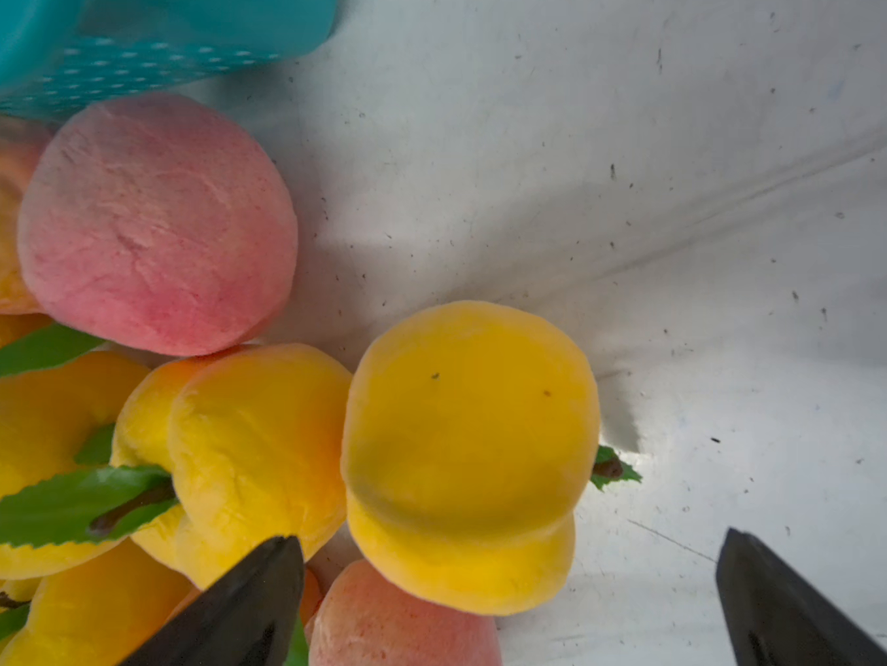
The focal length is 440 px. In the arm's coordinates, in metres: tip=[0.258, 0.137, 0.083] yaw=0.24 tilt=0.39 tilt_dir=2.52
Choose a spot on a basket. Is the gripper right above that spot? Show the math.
Basket: at (51, 14)
Where the gripper would land: (515, 552)
Offset right in the picture: about -0.053 m
Offset up in the picture: about 0.091 m
Picture right, in the arm's axes = (cos(yaw), sin(yaw)) = (cos(0.24), sin(0.24)) = (0.971, 0.238)
Picture up, in the arm's axes = (-sin(yaw), cos(yaw)) = (-0.238, 0.971)
Move = offset right * picture right + offset up * picture up = -0.053 * (0.971, 0.238) + 0.091 * (-0.238, 0.971) = (-0.073, 0.076) m
New position = tip + move = (0.258, 0.137) + (-0.073, 0.076) = (0.185, 0.213) m
Length of the move = sqrt((-0.073)^2 + 0.076^2) = 0.105 m
Lined up (within 0.02 m)? 0.105 >= 0.02, so no
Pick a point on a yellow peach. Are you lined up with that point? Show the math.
Yellow peach: at (12, 434)
Where the gripper would land: (515, 552)
Offset right in the picture: about -0.179 m
Offset up in the picture: about 0.001 m
Picture right, in the arm's axes = (cos(yaw), sin(yaw)) = (cos(0.24), sin(0.24)) = (0.971, 0.238)
Picture up, in the arm's axes = (-sin(yaw), cos(yaw)) = (-0.238, 0.971)
Move = offset right * picture right + offset up * picture up = -0.179 * (0.971, 0.238) + 0.001 * (-0.238, 0.971) = (-0.174, -0.042) m
New position = tip + move = (0.258, 0.137) + (-0.174, -0.042) = (0.084, 0.095) m
Length of the move = sqrt((-0.174)^2 + (-0.042)^2) = 0.179 m
Lined up (within 0.02 m)? 0.179 >= 0.02, so no
